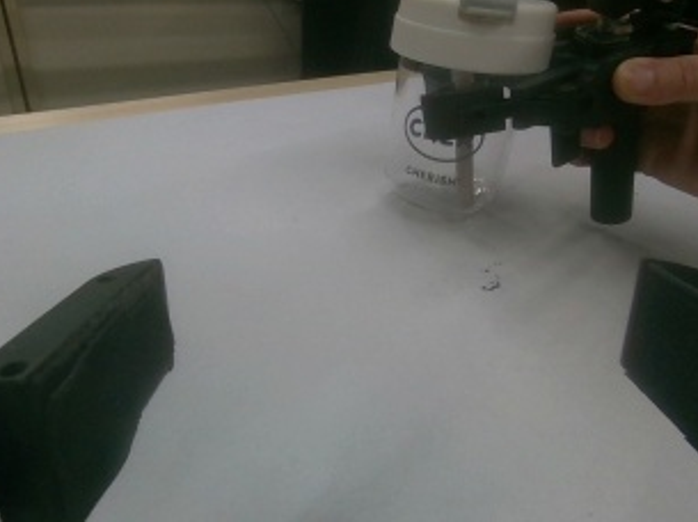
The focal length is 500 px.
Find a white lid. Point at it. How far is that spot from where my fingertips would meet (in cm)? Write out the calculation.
Where the fingertips would meet: pixel (388, 280), depth ≈ 11.4 cm
White lid: pixel (481, 33), depth ≈ 22.6 cm
Ahead = object depth - fingertip depth = 22.6 - 11.4 = 11.2 cm
Right of the fingertips ≈ 5.3 cm
Down from the fingertips ≈ -10.6 cm
Straight-line distance = √(ahead² + right² + down²) = √(11.2² + 5.3² + (-10.6)²) = 16.3 cm
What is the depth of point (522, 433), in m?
0.173
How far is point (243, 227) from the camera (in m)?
0.270
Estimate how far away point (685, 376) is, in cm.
7.9
